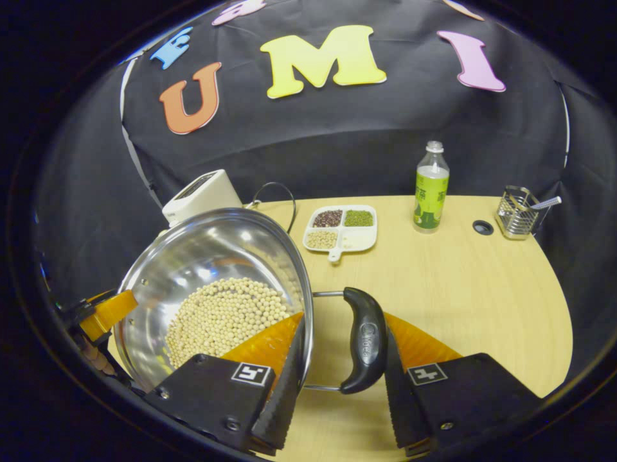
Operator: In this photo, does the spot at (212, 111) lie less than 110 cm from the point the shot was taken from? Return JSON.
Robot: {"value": true}
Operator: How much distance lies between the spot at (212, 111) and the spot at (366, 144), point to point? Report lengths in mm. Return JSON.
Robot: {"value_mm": 542}
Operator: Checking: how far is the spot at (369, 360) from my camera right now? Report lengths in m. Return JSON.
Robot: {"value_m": 0.085}
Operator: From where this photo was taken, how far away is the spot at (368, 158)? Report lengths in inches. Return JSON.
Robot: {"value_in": 23.5}
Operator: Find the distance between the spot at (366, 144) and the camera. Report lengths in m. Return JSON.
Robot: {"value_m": 0.565}
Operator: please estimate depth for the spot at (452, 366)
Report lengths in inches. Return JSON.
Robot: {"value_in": 2.0}
